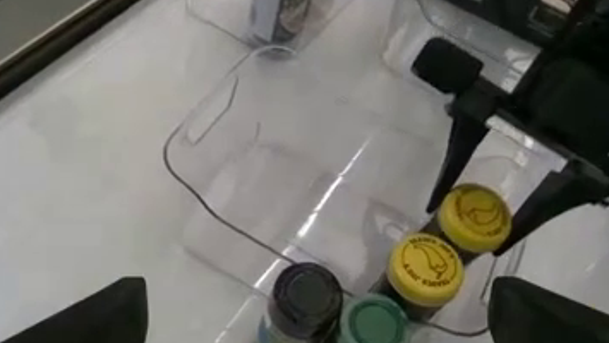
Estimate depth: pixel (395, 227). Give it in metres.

It's roughly 0.516 metres from the lens.

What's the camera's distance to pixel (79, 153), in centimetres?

That's 49.5 centimetres.

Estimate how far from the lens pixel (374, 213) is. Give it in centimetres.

Its depth is about 52.1 centimetres.

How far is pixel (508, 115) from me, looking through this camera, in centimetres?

Estimated at 36.8 centimetres.

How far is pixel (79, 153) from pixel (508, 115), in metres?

~0.359 metres

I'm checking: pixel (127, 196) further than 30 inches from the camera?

nope

